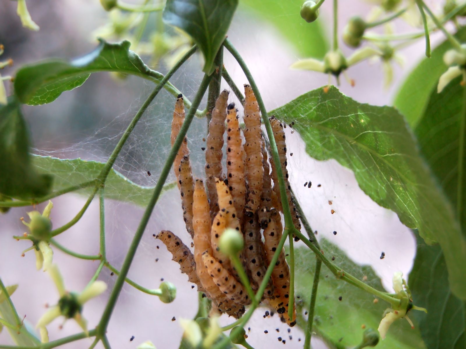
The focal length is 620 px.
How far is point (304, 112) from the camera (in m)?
0.097
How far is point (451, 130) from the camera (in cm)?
8.2
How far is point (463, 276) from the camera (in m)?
0.073
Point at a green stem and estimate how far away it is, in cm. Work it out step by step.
Pixel: (149, 209)
Edge pixels: (100, 337), (205, 76)
Size in pixels = sqrt((205 - 100)**2 + (337 - 76)**2) = 281 px
Real size ~ 3.5 cm
Depth = focal length * real size / size in pixels = 620 * 3.5 / 281 = 7.7 cm
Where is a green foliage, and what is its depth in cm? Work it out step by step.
Pixel: (79, 71)
Edge pixels: (14, 85), (161, 74)
Size in pixels = sqrt((161 - 14)**2 + (85 - 74)**2) = 147 px
Real size ~ 2.1 cm
Depth = focal length * real size / size in pixels = 620 * 2.1 / 147 = 8.9 cm
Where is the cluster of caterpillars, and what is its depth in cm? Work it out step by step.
Pixel: (232, 209)
Edge pixels: (225, 90), (240, 315)
Size in pixels = sqrt((240 - 225)**2 + (315 - 90)**2) = 225 px
Real size ~ 3.2 cm
Depth = focal length * real size / size in pixels = 620 * 3.2 / 225 = 8.8 cm
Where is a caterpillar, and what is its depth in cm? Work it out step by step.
Pixel: (204, 246)
Edge pixels: (196, 180), (222, 310)
Size in pixels = sqrt((222 - 196)**2 + (310 - 180)**2) = 133 px
Real size ~ 1.8 cm
Depth = focal length * real size / size in pixels = 620 * 1.8 / 133 = 8.4 cm
